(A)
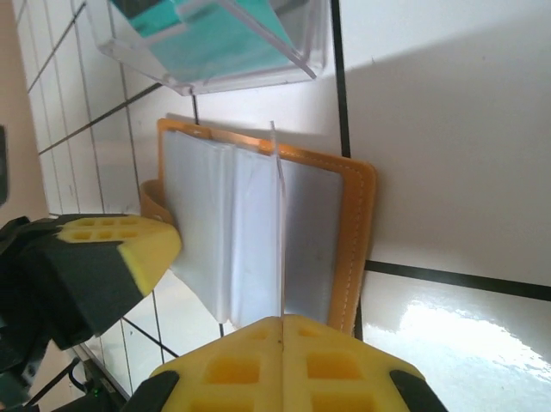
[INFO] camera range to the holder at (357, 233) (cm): 12
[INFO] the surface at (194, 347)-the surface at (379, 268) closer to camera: surface at (379, 268)
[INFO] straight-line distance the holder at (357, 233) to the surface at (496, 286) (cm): 4
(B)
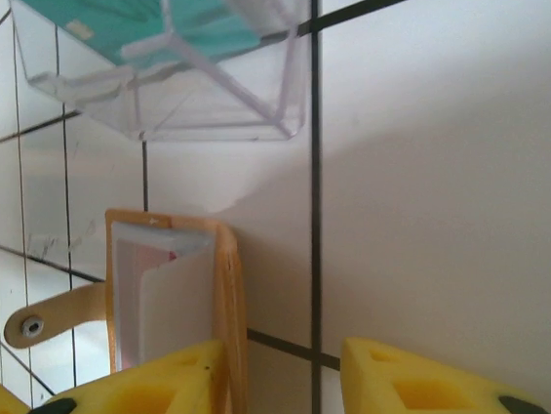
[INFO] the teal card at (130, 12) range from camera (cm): 13
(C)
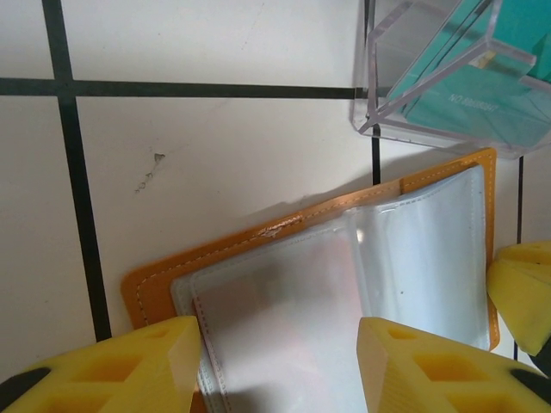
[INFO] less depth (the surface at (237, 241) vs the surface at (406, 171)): surface at (237, 241)
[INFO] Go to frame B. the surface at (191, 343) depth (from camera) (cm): 12
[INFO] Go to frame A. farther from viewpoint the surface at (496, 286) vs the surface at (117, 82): surface at (117, 82)
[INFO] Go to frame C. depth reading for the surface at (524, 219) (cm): 18
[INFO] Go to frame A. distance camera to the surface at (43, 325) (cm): 18
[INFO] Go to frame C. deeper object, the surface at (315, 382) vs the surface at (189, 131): surface at (315, 382)
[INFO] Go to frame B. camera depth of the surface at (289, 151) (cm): 12
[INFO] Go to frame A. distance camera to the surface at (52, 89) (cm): 43
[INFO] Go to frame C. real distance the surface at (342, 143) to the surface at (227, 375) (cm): 9
